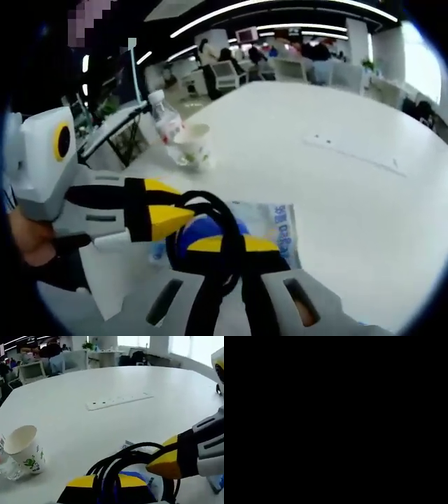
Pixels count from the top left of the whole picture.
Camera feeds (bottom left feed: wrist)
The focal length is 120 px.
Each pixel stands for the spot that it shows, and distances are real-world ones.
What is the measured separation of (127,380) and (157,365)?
6.823ft

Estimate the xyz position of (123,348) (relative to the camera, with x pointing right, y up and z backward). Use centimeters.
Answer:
(46.7, 254.3, -363.7)

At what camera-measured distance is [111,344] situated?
4.125 metres

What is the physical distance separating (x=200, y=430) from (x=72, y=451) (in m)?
0.239

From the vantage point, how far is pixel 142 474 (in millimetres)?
193

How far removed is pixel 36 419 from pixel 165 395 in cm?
53.4

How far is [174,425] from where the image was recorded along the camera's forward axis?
1.060ft

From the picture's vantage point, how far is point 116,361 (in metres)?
2.860

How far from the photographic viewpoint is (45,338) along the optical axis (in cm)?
399.9

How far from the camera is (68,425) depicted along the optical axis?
0.313 meters

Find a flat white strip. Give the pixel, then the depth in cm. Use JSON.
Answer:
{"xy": [118, 400], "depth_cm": 43.3}

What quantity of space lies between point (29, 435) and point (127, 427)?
0.239 meters

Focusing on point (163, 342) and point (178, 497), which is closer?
point (178, 497)

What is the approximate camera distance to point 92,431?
29.8 centimetres

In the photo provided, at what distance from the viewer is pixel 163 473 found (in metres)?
0.111

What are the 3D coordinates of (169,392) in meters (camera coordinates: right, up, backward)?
(0.286, 0.139, -0.531)

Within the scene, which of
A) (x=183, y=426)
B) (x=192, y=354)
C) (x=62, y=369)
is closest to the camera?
(x=183, y=426)

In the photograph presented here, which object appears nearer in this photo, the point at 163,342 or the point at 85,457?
the point at 85,457
